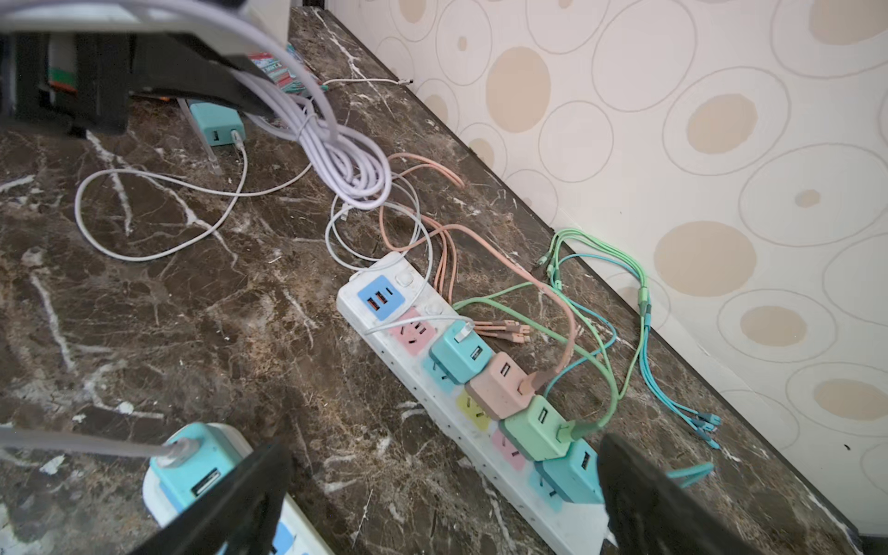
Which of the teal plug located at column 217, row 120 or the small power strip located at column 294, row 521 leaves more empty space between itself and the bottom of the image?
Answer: The teal plug
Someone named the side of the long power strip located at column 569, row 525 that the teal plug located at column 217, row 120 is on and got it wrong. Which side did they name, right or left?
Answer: Right
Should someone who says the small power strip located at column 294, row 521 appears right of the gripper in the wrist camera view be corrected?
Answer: Yes
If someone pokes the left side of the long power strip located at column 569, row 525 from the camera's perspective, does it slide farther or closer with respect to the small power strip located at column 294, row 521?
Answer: Farther
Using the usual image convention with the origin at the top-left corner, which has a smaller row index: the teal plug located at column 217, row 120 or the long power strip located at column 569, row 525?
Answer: The teal plug
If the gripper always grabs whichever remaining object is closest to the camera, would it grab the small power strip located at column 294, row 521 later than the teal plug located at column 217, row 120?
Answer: No
